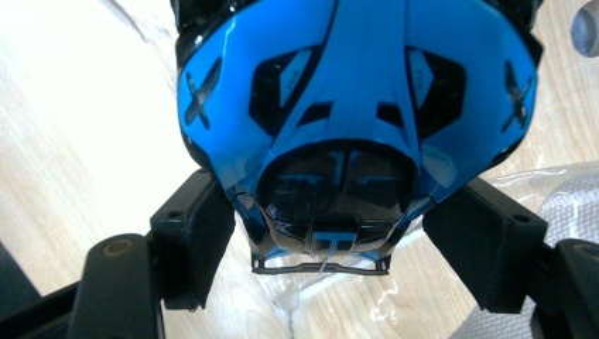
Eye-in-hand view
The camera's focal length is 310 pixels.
- how much further back is the surface at (568, 209) compared to the surface at (229, 273)
- 5.4cm
- Camera distance of the surface at (127, 119)?
- 22.3cm
- How far does the camera sit from the surface at (321, 319)?
- 27.3cm
- Checking: how far is the surface at (568, 209) from the surface at (578, 58)?
- 14.6cm
- How far is it from the surface at (74, 78) over to the surface at (229, 273)?
- 18.4cm
- What's the camera's distance to the surface at (578, 58)?
- 28.2cm
